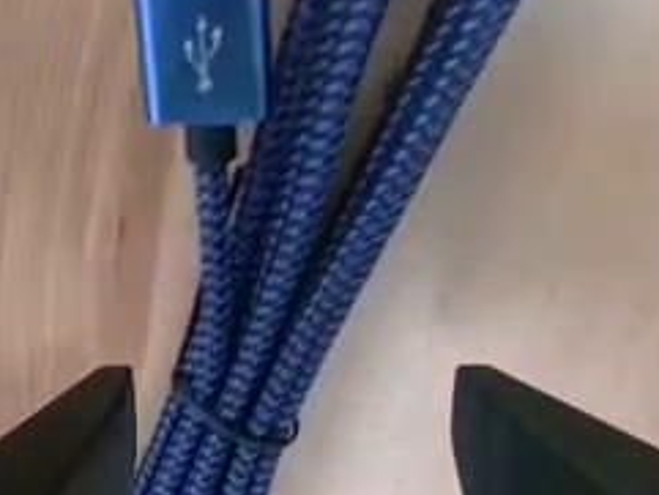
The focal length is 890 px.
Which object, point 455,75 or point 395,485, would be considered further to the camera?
point 395,485

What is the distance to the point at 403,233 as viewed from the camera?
0.365ft

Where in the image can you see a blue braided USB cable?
[365,113]

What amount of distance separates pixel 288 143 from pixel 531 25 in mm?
30

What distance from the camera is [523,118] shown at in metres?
0.106

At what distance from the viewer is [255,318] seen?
0.107 m

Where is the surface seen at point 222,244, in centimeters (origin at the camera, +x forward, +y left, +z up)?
(10.5, 1.3, 0.0)

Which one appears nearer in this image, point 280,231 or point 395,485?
point 280,231

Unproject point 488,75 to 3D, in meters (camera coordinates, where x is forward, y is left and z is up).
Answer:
(0.104, -0.018, 0.020)

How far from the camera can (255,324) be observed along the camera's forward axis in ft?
0.352

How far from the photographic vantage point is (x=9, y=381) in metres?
0.121

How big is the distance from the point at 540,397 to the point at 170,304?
48 mm

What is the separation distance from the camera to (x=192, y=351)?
4.34 inches

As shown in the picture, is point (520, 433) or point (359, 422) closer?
point (520, 433)

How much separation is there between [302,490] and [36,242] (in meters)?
0.052

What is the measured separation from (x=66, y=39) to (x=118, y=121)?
0.45 inches

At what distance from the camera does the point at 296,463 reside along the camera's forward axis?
0.411 ft

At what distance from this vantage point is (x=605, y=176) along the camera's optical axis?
10.8 centimetres
